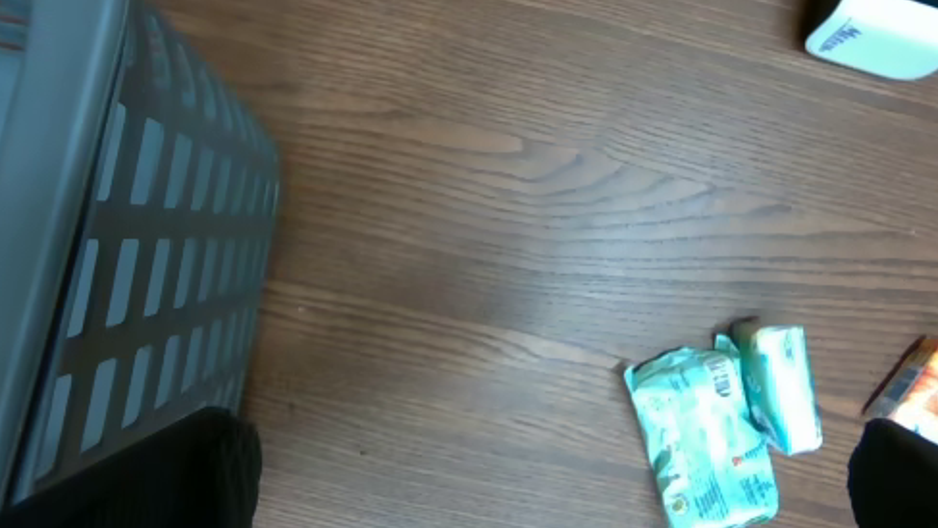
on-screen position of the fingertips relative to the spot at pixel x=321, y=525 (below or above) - above
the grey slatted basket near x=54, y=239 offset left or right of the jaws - left 106 millimetres
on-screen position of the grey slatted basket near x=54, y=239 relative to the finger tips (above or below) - above
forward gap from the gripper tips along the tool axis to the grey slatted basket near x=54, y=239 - 47 millimetres
